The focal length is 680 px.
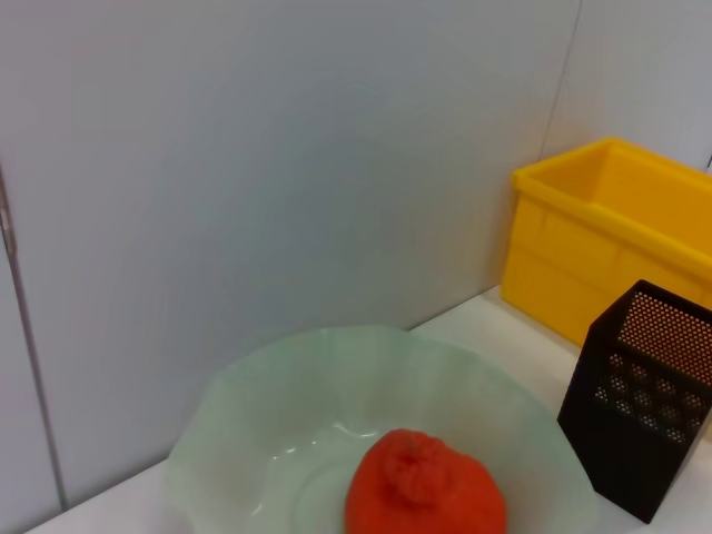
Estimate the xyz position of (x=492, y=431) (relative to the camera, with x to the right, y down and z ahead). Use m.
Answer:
(0.087, 0.098, 0.414)

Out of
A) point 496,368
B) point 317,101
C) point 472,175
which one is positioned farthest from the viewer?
point 472,175

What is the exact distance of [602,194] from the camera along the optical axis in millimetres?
607

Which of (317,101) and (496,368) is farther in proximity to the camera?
(496,368)

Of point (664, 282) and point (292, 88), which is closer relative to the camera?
point (292, 88)

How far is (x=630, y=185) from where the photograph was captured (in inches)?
23.10

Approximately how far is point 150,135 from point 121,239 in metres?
0.053

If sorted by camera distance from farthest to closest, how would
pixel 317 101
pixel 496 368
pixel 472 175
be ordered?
1. pixel 472 175
2. pixel 496 368
3. pixel 317 101

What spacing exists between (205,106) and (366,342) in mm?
192

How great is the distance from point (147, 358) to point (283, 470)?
0.108 metres

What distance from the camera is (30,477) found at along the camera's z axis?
358 mm

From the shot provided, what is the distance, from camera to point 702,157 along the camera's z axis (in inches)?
32.40

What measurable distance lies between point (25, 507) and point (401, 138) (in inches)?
11.79

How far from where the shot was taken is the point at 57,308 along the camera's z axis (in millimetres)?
318

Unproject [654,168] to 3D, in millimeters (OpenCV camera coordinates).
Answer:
(254, -84, 568)

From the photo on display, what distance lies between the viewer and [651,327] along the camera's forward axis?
0.432 m

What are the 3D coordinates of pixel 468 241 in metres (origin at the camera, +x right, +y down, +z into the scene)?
(0.096, -0.022, 0.539)

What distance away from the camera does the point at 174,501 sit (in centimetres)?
33.4

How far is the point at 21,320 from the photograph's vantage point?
1.018ft

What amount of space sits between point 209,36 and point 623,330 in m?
0.316

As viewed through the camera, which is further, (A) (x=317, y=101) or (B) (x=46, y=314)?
(A) (x=317, y=101)

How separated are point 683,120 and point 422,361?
0.470m

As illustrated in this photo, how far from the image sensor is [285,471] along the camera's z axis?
40.9 centimetres
